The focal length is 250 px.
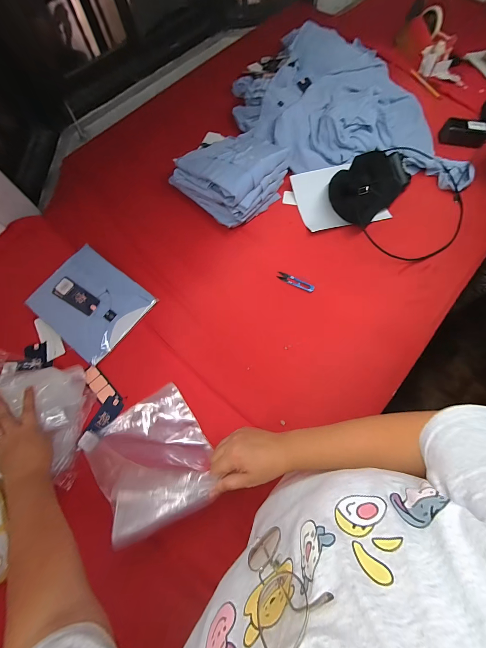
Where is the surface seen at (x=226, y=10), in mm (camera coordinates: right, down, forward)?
(-81, -1499, 1200)

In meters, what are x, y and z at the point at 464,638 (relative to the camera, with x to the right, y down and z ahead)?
(0.115, 0.164, 0.131)

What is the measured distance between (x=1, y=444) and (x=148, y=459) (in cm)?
26.9

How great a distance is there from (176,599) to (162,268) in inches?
26.92

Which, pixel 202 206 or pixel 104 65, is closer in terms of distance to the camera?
pixel 202 206

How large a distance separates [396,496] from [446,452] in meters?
0.072

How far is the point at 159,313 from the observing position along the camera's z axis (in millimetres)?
635

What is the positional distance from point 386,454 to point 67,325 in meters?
0.706

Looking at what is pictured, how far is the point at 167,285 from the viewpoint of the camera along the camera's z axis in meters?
0.655

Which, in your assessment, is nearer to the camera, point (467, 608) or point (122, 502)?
point (467, 608)

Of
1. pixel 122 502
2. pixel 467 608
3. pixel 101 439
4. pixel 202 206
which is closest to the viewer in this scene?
pixel 467 608

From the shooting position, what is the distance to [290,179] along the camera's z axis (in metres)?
0.752

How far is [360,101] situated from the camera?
0.761m

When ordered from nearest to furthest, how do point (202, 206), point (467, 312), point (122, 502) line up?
point (122, 502)
point (202, 206)
point (467, 312)

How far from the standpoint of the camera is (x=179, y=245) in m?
0.695

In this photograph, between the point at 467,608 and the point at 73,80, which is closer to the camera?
the point at 467,608

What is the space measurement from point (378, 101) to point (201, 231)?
2.267ft

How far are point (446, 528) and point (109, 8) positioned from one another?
1.845 metres

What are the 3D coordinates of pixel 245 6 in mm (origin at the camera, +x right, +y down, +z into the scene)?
(13, -1541, 1219)

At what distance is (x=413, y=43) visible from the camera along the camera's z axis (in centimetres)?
92.4

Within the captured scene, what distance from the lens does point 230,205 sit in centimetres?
64.2

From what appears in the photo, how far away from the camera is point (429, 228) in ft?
2.391

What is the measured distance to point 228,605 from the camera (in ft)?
0.801
